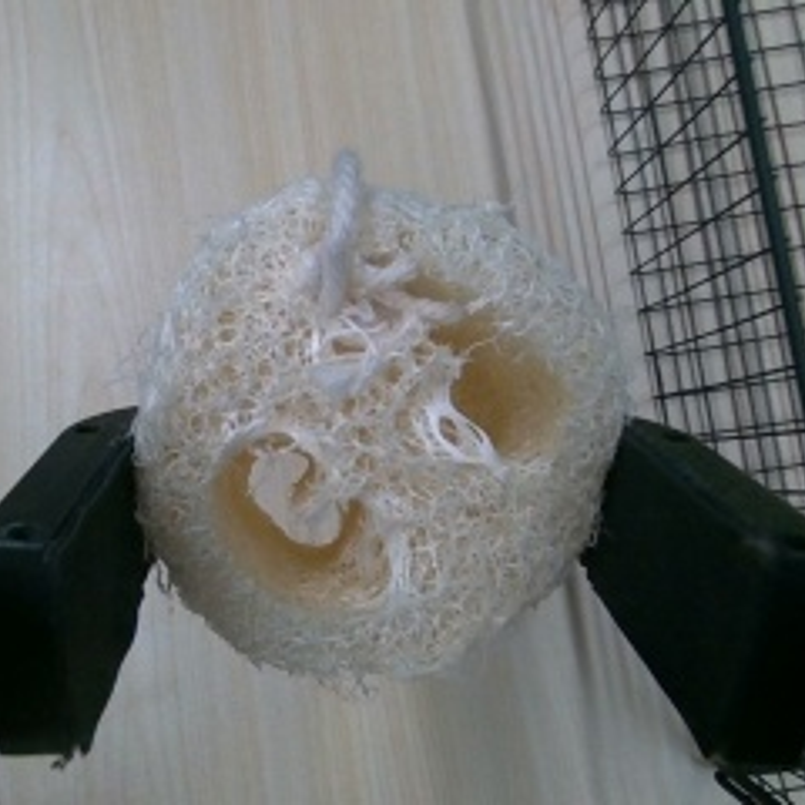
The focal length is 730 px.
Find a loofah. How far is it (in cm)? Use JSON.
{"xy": [380, 420], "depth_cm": 7.9}
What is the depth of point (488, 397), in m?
0.09
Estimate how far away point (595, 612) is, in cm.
22.2
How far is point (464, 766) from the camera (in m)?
0.22
